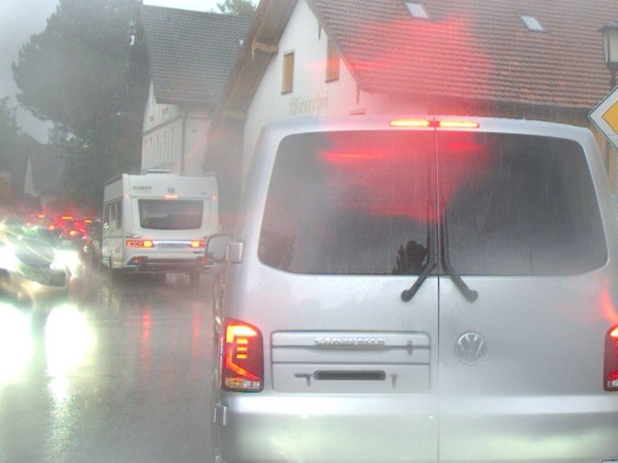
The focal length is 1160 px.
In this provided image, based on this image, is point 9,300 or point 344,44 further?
point 344,44

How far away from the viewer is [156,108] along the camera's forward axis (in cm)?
6352

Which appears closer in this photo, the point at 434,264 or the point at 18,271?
the point at 434,264

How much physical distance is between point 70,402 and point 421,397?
20.3 ft

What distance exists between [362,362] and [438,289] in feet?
1.37

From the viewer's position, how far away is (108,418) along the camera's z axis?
30.5 ft

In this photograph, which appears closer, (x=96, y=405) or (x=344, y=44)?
(x=96, y=405)

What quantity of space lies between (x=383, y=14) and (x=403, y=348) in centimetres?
3042

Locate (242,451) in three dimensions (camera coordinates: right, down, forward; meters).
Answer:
(-0.27, 0.84, 4.69)

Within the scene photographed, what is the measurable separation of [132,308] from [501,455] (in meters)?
23.6

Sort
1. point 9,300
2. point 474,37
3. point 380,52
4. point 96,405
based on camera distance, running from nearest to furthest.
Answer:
point 96,405
point 9,300
point 380,52
point 474,37

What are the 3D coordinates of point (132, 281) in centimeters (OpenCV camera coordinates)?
(-411, 112, 2760)

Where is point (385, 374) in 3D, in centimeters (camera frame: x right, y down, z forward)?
(31, 55, 465)

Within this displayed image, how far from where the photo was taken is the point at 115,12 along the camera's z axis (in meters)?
77.5

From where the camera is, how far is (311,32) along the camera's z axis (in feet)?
120

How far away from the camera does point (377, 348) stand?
467 centimetres

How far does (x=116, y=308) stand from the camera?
2748 centimetres

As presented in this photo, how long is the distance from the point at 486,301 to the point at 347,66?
2975cm

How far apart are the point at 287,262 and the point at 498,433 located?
108 cm

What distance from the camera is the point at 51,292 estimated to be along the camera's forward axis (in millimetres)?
23900

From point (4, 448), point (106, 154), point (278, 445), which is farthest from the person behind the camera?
point (106, 154)

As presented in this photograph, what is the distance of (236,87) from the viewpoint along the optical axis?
41071 millimetres

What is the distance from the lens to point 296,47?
3777 centimetres
